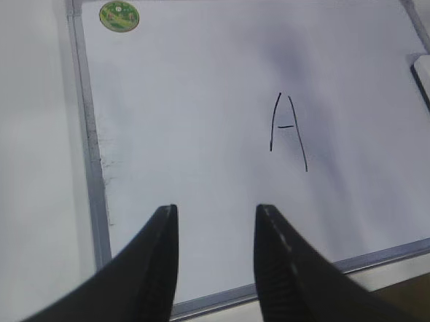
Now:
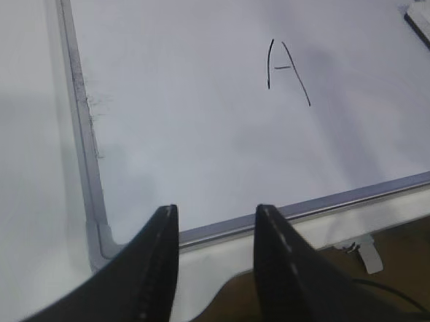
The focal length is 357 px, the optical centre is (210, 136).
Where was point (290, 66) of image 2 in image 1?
[293, 125]
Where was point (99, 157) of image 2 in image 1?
[110, 225]
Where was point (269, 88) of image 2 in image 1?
[271, 150]
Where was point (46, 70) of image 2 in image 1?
[61, 125]
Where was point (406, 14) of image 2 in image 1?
[412, 66]
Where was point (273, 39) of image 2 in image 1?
[280, 93]
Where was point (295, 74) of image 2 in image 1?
[297, 135]
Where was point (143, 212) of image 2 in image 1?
hidden
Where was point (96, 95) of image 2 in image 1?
[109, 155]
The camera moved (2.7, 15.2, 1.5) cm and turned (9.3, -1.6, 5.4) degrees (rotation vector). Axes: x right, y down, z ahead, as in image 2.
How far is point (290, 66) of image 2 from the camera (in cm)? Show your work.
In image 1: (293, 125)
Lens distortion: small
With the camera's turn undone = (293, 125) rotated by (-9.3, 1.6, -5.4) degrees = (305, 175)
Shift in y = 175 − 66 = 109 px
Pixels from centre = 175 − 136 = 39 px
Depth = (focal length × move down − pixels from centre × move ahead) / shift = (357 × 15.2 − 39 × 1.5) / 109 = (5426.4 − 58.5) / 109 = 5367.9 / 109 = 49.2 cm
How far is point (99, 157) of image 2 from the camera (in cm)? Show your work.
In image 1: (110, 225)
Lens distortion: small
With the camera's turn undone = (110, 225) rotated by (-9.3, 1.6, -5.4) degrees = (127, 298)
Shift in y = 298 − 157 = 141 px
Pixels from centre = 298 − 136 = 162 px
Depth = (focal length × move down − pixels from centre × move ahead) / shift = (357 × 15.2 − 162 × 1.5) / 141 = (5426.4 − 243) / 141 = 5183.4 / 141 = 36.8 cm
